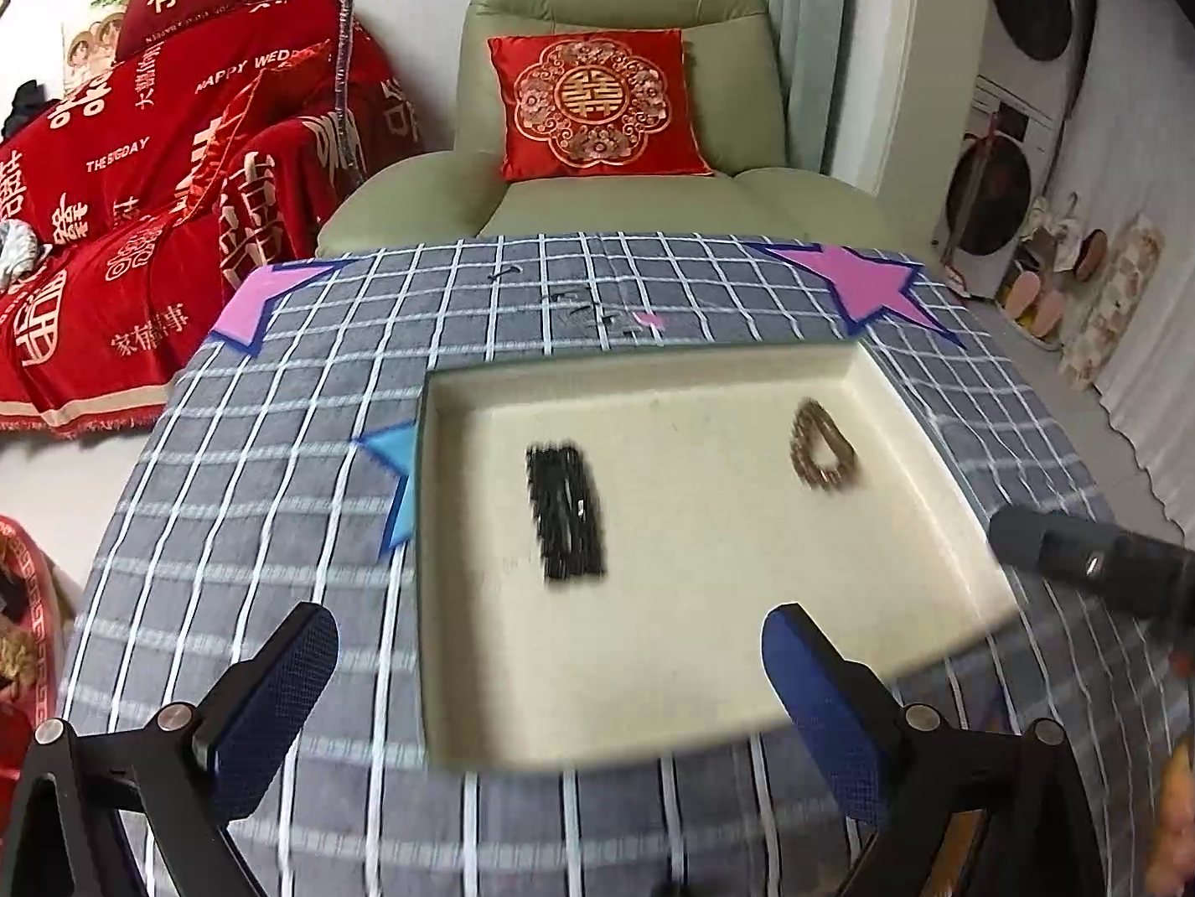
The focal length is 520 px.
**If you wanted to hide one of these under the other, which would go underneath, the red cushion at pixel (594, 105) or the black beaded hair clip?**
The black beaded hair clip.

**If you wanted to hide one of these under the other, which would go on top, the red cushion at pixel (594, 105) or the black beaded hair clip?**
The red cushion.

